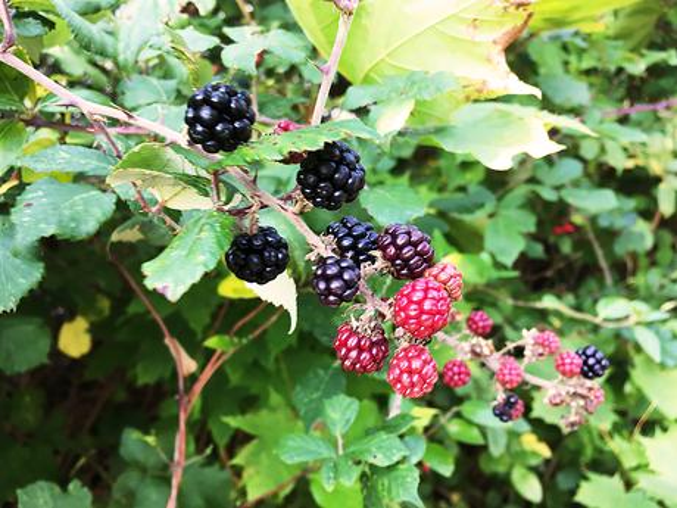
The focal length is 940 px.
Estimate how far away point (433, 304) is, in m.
0.236
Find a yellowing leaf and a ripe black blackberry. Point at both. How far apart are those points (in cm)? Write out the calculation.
Yellowing leaf: at (280, 295), depth ≈ 27.1 cm
Ripe black blackberry: at (220, 118), depth ≈ 23.6 cm
Offset across the image ≈ 4.7 cm
Depth offset = 27.1 − 23.6 = 3.5 cm
Straight-line distance = √(offset across the image² + depth offset²) = √(4.7² + 3.5²) = 5.9 cm
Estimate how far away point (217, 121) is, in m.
0.236
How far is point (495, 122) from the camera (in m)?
0.351
